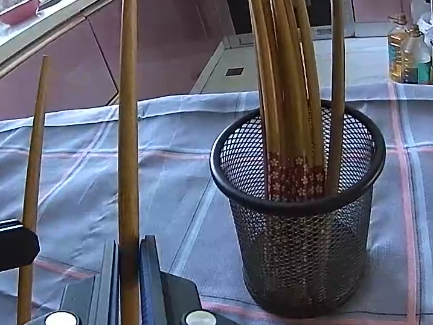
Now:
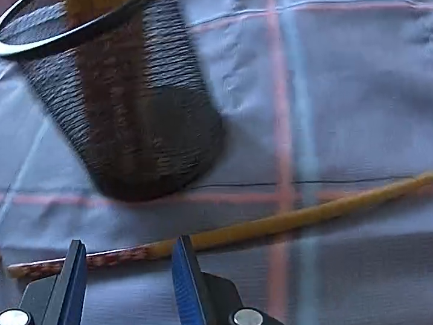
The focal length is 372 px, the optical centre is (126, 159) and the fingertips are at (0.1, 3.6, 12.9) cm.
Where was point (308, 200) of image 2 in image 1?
out of view
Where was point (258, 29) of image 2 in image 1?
[390, 168]
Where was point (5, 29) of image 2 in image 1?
[218, 160]
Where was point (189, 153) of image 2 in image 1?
[345, 285]
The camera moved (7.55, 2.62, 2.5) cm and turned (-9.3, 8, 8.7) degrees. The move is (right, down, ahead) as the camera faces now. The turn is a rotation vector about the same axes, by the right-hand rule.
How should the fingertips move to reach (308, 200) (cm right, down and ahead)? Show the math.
In image 1: out of view, so can't triangulate
Estimated depth ≈ 14.5 cm
Right of the camera ≈ 7.8 cm
Down from the camera ≈ 1.7 cm
From the fingertips = (right, down, depth) - fingertips = (7.8, 1.7, 14.5) - (0.1, 3.6, 12.9) = (7.7, -1.9, 1.6) cm
Would closing now pinch that exact spot? no
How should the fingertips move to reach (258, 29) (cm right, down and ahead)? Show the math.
In image 1: (390, 168)
Lens distortion: too large to triangulate
Estimated depth ≈ 23.0 cm
Right of the camera ≈ 9.0 cm
Down from the camera ≈ -8.8 cm
From the fingertips = (right, down, depth) - fingertips = (9.0, -8.8, 23.0) - (0.1, 3.6, 12.9) = (8.9, -12.4, 10.1) cm
Would closing now pinch that exact spot? no
